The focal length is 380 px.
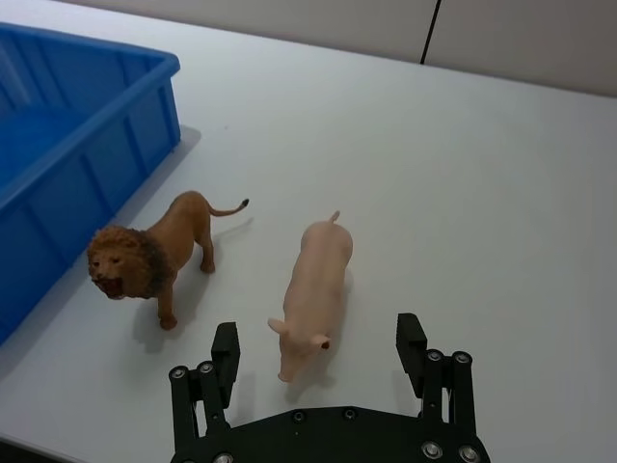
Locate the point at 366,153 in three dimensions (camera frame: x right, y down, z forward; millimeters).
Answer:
(55, -72, 347)

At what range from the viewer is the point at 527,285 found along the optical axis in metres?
0.258

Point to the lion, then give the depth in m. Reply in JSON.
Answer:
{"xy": [159, 251], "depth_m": 0.186}

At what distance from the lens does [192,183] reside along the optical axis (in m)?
0.306

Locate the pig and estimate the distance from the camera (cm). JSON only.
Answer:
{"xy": [317, 284], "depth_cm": 19.7}

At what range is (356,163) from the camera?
1.109ft

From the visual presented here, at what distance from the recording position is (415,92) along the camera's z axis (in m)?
0.428

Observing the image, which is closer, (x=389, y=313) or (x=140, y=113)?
(x=389, y=313)

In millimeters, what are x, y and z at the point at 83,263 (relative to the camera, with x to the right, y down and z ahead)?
(-146, 21, 247)

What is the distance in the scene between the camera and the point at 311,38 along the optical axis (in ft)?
1.654

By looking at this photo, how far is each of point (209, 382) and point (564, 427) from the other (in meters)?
0.184

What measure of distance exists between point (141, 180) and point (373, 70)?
30.6 cm

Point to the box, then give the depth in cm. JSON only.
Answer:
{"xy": [107, 145], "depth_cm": 24.7}

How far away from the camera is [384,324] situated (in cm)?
23.2

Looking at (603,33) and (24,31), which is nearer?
(24,31)

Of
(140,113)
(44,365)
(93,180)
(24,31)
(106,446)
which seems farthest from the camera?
(24,31)

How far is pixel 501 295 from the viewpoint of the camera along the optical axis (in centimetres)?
25.0

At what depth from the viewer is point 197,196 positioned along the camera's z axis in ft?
0.759

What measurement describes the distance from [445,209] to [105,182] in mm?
254

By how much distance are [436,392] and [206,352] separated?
12.8cm

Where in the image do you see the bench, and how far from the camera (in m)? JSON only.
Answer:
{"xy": [482, 193], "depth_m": 0.320}
